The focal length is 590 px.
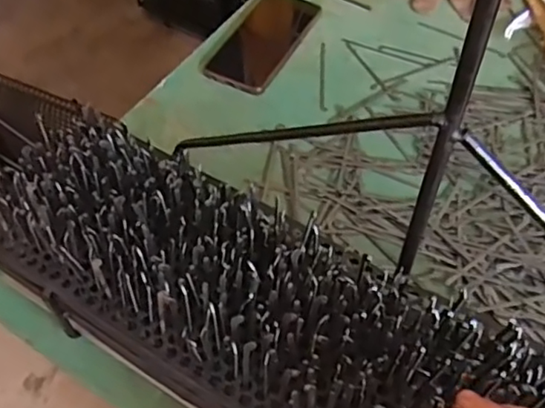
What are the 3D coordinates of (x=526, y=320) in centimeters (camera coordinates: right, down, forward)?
(20.8, 9.5, 48.8)

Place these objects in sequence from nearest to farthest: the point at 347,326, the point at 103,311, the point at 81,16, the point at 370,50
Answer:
the point at 347,326 < the point at 103,311 < the point at 370,50 < the point at 81,16

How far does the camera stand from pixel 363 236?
1.768ft

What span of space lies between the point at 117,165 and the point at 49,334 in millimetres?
163

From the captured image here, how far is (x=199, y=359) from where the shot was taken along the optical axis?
395mm

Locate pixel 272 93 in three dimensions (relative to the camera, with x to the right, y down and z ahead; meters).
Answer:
(0.000, -0.122, 0.657)

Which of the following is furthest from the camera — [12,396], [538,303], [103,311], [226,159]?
[12,396]

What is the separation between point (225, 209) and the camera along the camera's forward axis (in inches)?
16.34

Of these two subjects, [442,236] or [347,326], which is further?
[442,236]

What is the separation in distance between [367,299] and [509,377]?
0.091m

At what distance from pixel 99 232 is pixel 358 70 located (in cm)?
38.3

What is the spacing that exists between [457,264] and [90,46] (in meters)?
1.419

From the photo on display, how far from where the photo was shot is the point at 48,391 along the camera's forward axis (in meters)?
1.087

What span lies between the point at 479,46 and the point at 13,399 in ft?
3.530

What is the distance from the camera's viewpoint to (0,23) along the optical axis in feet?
5.811

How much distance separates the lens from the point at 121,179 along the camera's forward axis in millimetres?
433

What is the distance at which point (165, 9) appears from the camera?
5.417 ft

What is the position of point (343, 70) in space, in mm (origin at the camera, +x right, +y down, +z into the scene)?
(81, -153, 678)

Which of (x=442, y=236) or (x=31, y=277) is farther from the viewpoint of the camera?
(x=442, y=236)

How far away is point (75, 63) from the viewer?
1.634 metres

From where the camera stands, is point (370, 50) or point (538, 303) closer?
point (538, 303)

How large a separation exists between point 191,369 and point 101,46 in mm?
1442

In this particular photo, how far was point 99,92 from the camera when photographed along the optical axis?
5.261 ft
